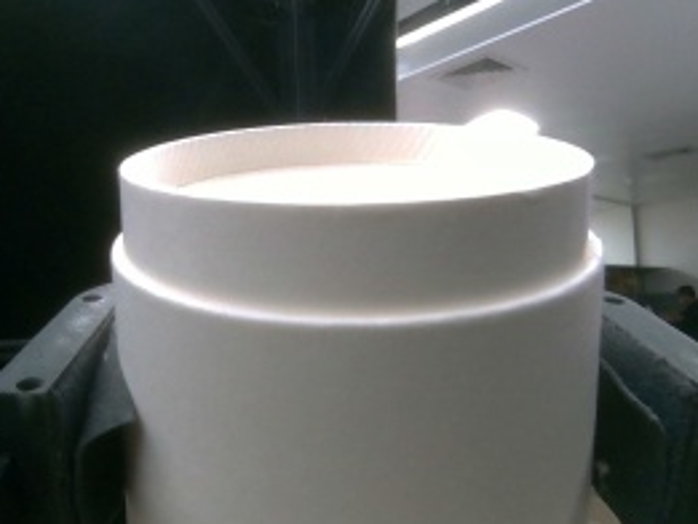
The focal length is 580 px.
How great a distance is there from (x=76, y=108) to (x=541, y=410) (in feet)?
4.204

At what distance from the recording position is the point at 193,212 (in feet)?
0.189

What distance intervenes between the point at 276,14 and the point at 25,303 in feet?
2.990

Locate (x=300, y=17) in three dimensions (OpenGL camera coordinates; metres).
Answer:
(-0.120, 0.597, -1.423)

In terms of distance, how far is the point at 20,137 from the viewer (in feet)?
3.538

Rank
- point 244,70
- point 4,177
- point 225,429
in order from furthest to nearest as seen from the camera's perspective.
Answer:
point 244,70
point 4,177
point 225,429

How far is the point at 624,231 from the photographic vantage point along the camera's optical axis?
5238 mm

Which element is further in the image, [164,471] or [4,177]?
[4,177]

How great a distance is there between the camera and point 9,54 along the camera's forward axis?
1052 mm

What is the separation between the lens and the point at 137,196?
0.063m

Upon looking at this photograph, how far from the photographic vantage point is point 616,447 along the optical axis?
8.4 centimetres

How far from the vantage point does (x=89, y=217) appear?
119.2 cm

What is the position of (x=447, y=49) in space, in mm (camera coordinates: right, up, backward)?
(493, 1080, -3037)

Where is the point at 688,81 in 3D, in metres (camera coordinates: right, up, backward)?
(2.094, 1.121, -3.846)

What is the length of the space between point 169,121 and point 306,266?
4.492 ft

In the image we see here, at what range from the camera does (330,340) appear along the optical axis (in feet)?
0.184

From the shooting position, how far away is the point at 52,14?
1103 mm

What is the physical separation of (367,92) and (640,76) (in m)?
2.789

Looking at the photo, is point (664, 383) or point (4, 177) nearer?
point (664, 383)

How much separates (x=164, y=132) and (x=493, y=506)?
4.484ft

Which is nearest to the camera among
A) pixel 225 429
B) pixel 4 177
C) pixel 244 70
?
pixel 225 429

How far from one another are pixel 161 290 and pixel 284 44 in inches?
59.44

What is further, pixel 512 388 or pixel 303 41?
pixel 303 41
